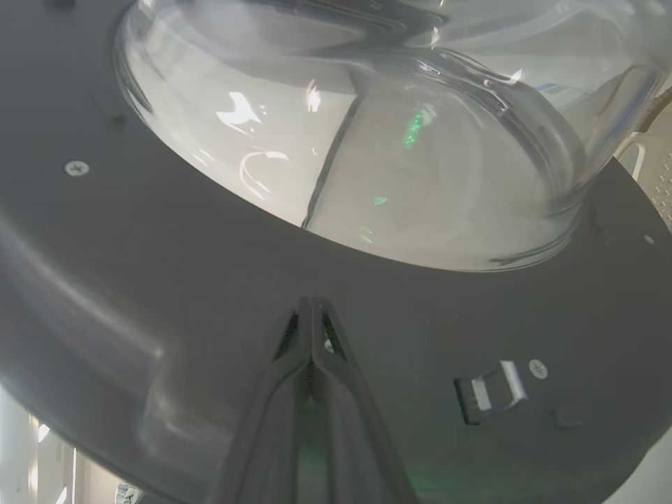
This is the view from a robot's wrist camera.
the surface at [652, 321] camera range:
17 cm.
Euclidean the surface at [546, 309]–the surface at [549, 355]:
2 cm.
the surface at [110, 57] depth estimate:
15 cm.
